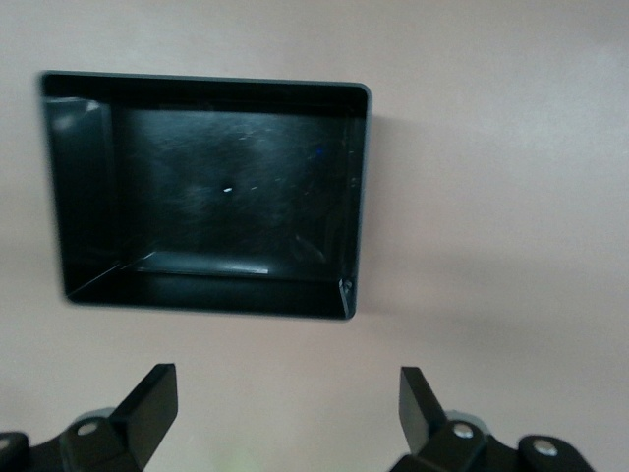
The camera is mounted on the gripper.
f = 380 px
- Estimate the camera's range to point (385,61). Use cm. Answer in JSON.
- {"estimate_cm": 44}
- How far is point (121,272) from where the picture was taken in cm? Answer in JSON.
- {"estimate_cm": 49}
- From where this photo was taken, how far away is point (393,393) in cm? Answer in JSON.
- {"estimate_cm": 54}
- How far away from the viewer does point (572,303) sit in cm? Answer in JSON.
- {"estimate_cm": 50}
